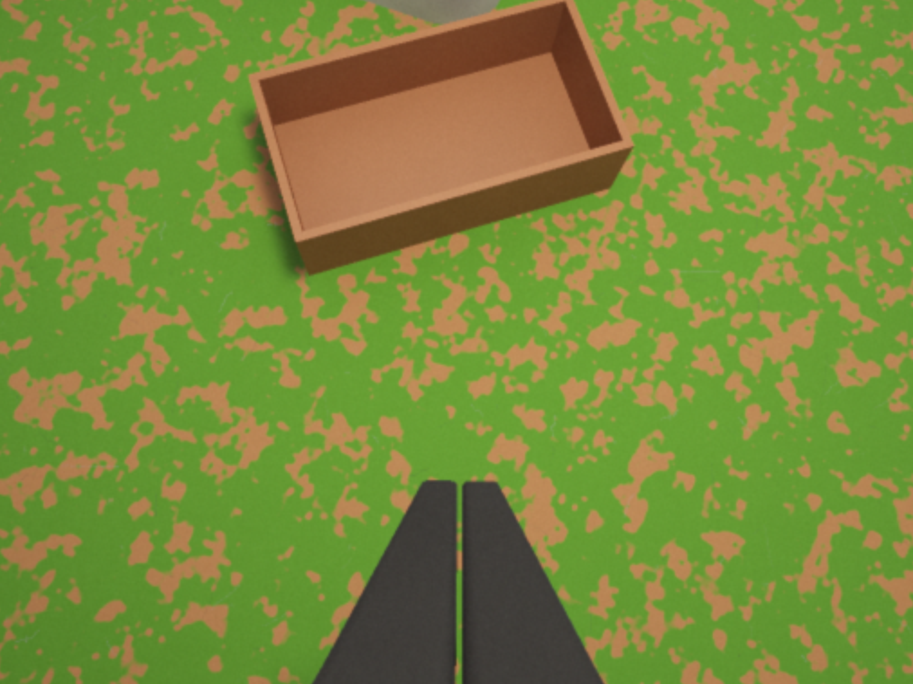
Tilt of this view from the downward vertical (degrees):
13
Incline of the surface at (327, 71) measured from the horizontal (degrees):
89
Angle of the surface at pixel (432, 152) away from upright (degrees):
90
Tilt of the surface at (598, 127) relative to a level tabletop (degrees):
90
